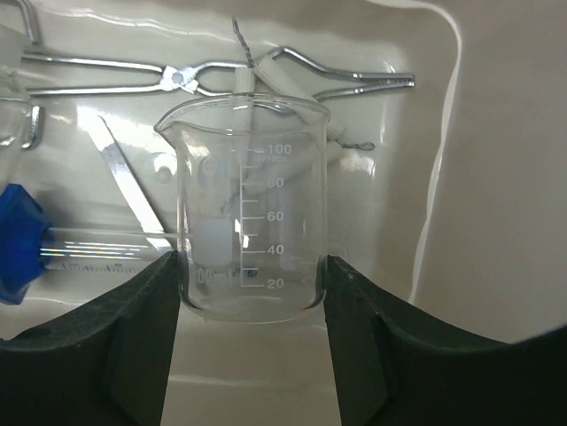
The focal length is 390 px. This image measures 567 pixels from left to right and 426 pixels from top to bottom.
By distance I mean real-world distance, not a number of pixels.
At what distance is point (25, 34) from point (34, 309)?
146mm

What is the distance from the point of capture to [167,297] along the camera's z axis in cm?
11.7

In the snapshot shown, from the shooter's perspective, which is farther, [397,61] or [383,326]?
[397,61]

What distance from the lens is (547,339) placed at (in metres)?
0.040

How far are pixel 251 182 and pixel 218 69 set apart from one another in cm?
10.0

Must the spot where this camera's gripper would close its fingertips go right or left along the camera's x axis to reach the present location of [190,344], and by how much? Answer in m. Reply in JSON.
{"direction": "left", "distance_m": 0.039}

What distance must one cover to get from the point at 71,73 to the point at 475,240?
20.4 centimetres

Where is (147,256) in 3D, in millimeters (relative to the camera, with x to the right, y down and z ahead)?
(-76, 24, 209)

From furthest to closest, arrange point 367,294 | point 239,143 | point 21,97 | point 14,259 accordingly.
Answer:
point 21,97
point 14,259
point 239,143
point 367,294

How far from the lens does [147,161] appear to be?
0.201m

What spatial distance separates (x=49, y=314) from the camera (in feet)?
0.678

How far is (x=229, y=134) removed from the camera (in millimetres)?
125

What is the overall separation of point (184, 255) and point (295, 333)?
0.117m

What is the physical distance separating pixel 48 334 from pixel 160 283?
41 millimetres

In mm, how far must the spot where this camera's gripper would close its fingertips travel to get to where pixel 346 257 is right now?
91

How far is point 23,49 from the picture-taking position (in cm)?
18.3

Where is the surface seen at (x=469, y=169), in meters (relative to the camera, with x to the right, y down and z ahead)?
(0.076, -0.018, 0.163)

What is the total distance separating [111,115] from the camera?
0.194m

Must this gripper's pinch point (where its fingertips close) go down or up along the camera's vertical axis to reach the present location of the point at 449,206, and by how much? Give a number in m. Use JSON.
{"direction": "up", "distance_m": 0.021}

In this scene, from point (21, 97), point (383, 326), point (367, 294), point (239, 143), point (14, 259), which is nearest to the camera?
point (383, 326)

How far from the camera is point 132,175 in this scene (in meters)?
0.201

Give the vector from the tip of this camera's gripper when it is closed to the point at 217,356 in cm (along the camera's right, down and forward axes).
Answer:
(-2.4, 6.1, 6.2)

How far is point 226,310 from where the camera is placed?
0.401 feet

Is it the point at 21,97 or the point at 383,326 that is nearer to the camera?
the point at 383,326

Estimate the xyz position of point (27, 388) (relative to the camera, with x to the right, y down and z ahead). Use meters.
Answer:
(-0.034, 0.023, 0.049)

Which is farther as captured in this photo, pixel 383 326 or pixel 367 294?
pixel 367 294

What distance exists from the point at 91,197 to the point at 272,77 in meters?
0.114
